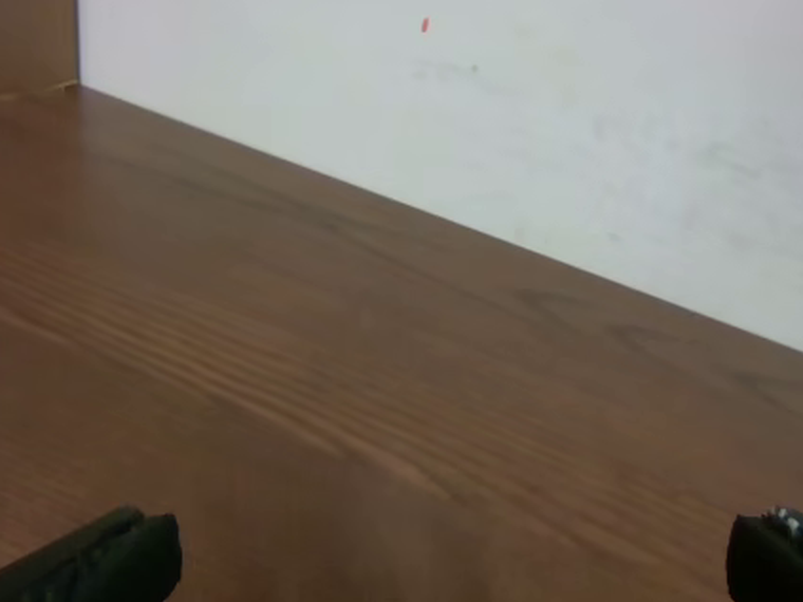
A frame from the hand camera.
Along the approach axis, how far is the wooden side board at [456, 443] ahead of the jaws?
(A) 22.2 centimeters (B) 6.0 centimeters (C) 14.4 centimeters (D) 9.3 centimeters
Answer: A
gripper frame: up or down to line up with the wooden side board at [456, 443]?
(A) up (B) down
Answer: B
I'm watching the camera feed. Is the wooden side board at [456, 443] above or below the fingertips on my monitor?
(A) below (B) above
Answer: B
